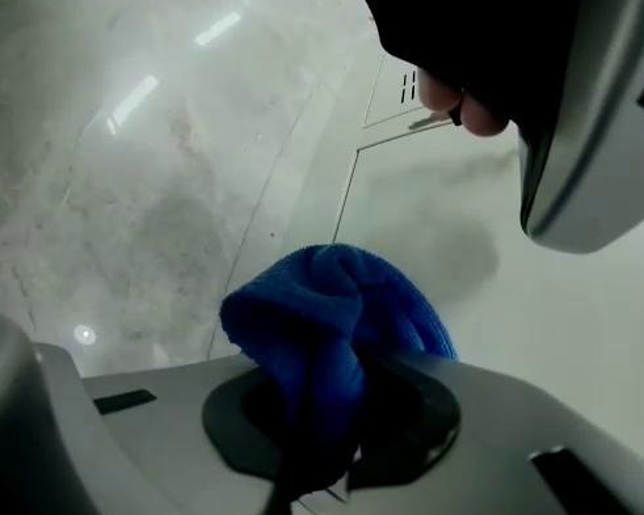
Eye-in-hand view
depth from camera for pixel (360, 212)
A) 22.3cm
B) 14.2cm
B)
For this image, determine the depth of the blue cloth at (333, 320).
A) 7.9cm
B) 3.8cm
A)
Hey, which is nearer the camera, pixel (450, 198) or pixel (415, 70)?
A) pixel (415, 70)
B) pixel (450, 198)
B)
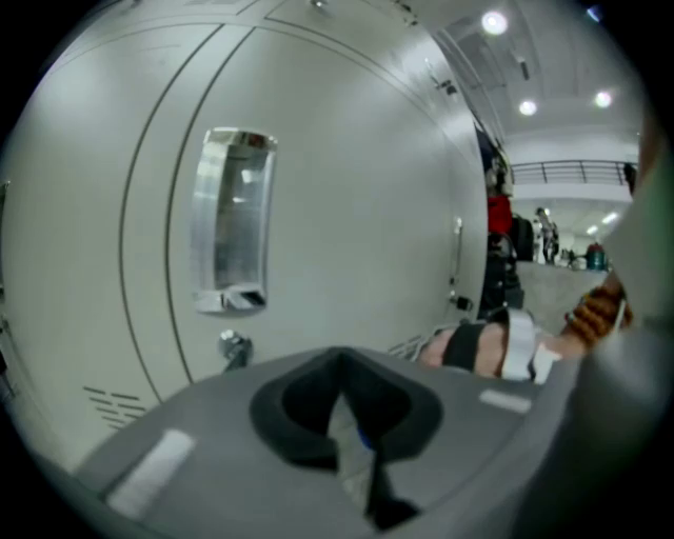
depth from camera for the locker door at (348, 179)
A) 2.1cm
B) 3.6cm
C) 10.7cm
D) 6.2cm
C)
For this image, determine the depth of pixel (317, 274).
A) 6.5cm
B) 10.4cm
B)
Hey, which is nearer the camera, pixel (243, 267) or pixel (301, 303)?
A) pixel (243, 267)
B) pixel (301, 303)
A)
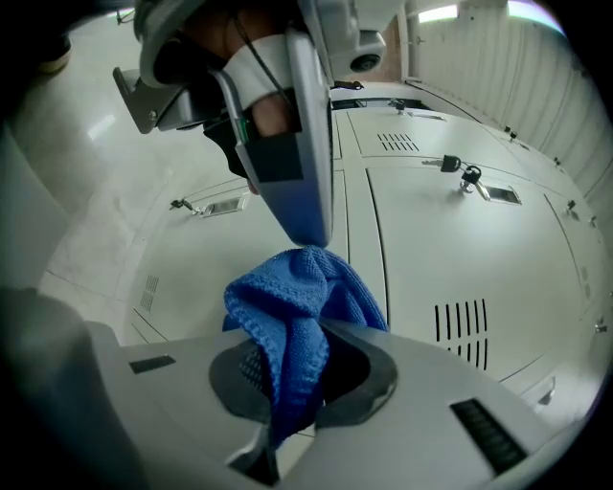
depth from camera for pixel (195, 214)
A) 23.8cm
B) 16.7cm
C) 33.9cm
A)
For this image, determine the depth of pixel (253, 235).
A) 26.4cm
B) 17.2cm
B)
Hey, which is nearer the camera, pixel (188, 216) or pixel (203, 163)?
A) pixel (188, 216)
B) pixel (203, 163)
A)
